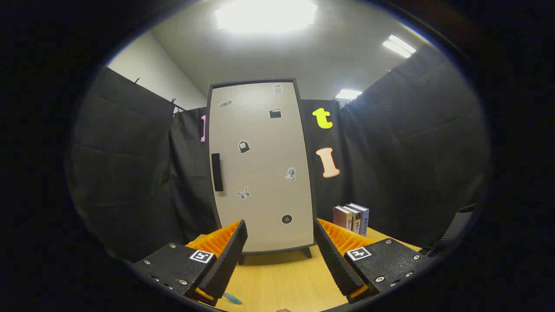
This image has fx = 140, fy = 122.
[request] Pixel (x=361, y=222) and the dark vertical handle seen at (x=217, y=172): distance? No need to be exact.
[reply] Roughly 24in in a straight line.
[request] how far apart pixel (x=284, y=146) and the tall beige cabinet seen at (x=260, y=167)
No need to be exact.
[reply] About 5in apart.
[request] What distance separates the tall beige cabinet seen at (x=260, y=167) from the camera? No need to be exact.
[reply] 19in or so.
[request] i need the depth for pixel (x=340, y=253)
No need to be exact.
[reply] It's roughly 3in from the lens.
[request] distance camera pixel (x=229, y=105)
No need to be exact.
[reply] The camera is 19in from pixel (x=229, y=105).
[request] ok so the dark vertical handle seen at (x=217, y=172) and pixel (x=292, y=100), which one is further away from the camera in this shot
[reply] Pixel (x=292, y=100) is further.
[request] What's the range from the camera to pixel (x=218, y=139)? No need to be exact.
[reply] 18in.
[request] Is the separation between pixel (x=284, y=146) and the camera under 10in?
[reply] No
